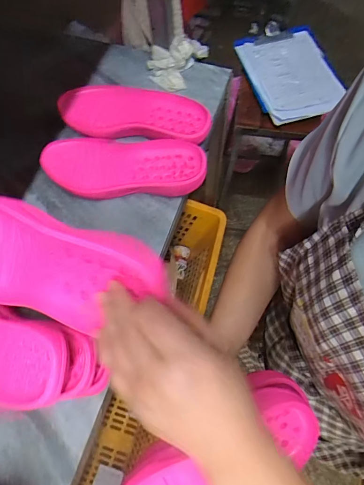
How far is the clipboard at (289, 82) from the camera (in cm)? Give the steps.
Endpoints: (276, 34), (314, 116)
Real size ≈ 23.4 cm
Apparent size = √((314 − 276)² + (116 − 34)²) = 90 px
Focal length ≈ 340 px
Distance = focal length × real size ÷ apparent size = 340 × 23.4 ÷ 90 = 88.4 cm
